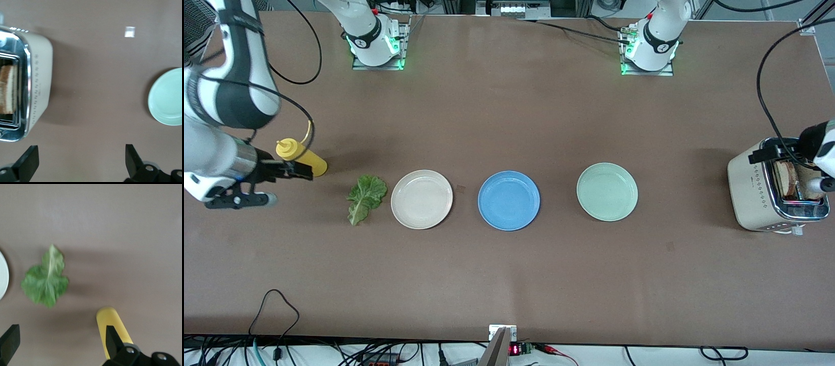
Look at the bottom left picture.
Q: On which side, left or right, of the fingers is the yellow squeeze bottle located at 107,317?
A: right
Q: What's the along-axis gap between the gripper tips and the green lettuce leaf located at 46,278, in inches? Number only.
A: 9.5
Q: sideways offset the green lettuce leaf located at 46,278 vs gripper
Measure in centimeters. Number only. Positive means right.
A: -6.3
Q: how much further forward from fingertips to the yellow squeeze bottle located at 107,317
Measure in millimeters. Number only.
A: 215
